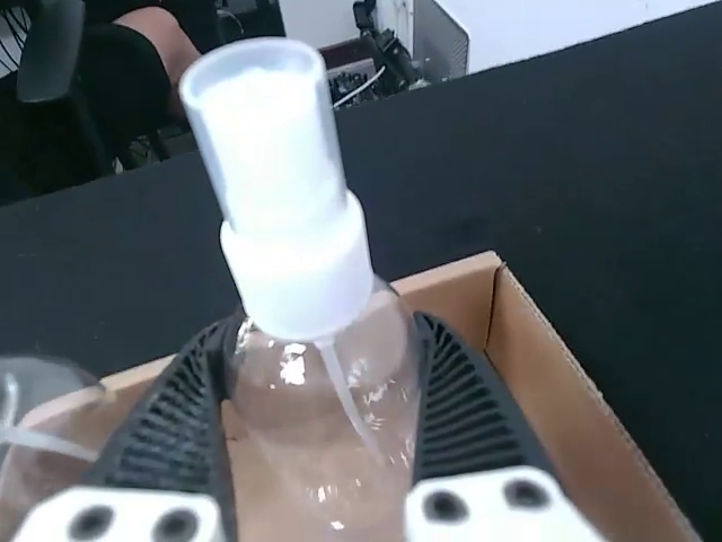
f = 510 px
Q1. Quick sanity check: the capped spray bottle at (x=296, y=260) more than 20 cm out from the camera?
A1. no

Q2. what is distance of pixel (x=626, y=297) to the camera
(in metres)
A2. 0.201 m or so.

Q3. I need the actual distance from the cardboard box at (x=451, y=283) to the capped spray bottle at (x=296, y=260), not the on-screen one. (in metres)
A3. I get 0.082 m.

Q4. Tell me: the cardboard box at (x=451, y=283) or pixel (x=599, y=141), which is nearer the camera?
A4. Going with the cardboard box at (x=451, y=283).

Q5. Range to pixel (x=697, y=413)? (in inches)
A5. It's roughly 6.7 in from the lens.

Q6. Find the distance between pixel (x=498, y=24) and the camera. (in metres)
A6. Looks like 0.812 m.

